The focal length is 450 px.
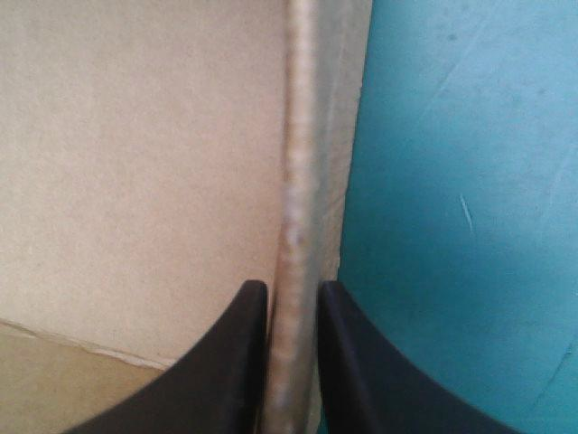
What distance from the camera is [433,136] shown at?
141 mm

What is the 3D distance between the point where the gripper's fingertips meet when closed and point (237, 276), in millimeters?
50

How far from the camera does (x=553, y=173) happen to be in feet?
0.435

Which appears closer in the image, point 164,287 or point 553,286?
point 553,286

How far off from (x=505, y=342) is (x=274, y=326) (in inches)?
3.28

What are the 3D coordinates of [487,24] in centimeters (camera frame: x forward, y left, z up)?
(13.3, -5.9, 5.0)

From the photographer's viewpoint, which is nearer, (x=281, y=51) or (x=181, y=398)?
(x=181, y=398)

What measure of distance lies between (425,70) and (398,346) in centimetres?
9.2

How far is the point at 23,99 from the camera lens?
7.31 inches

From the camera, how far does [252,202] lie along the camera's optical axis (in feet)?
0.531

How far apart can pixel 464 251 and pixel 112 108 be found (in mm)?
138

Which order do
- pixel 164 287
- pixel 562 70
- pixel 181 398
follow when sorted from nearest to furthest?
1. pixel 181 398
2. pixel 562 70
3. pixel 164 287

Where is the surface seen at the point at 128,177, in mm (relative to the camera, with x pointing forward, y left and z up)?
(176, 63, 7)

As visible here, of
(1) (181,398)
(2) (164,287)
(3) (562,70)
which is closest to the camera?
(1) (181,398)

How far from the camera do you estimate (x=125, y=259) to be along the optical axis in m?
0.182

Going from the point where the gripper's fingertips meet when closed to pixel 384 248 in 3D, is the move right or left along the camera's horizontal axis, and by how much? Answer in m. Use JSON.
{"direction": "right", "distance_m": 0.031}

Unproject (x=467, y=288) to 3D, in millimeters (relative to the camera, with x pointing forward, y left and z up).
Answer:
(144, -58, -30)

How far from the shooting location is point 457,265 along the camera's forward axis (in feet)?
0.473

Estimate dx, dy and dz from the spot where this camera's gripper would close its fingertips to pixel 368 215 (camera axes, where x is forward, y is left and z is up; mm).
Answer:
(28, -26, 26)

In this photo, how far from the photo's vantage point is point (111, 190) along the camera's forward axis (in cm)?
17.9

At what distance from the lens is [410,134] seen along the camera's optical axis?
14.3cm

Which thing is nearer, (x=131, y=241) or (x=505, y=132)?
(x=505, y=132)

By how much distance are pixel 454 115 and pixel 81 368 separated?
0.573ft

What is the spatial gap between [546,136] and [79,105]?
0.545ft

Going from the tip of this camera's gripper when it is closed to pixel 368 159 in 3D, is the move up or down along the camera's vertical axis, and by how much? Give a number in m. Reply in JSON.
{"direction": "up", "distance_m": 0.044}

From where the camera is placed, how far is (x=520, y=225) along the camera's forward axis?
0.137 meters
